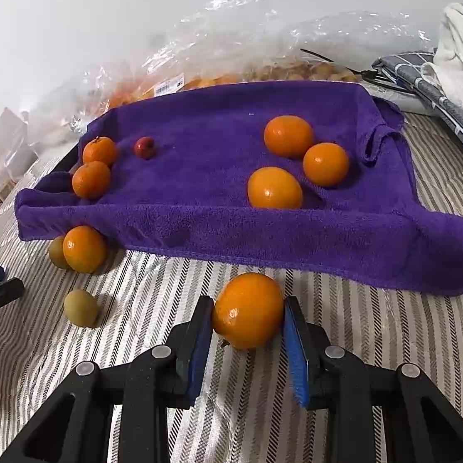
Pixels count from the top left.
**Question:** So to get the orange located at x=248, y=311 to the small red fruit located at x=144, y=147, are we moving it closer to the camera or farther from the camera?
**Answer:** Farther

**Question:** Compared with the small red fruit located at x=144, y=147, is the purple towel located at x=156, y=219 farther from the camera or closer to it?
**Answer:** Closer

**Question:** Is the purple towel located at x=156, y=219 to the left or right of the orange located at x=248, y=311 in the image?
**Answer:** Left

**Question:** Taking the small red fruit located at x=144, y=147 as the fixed target, in which direction, right or left, must the orange located at x=248, y=311 travel within the frame?
**Answer:** Left

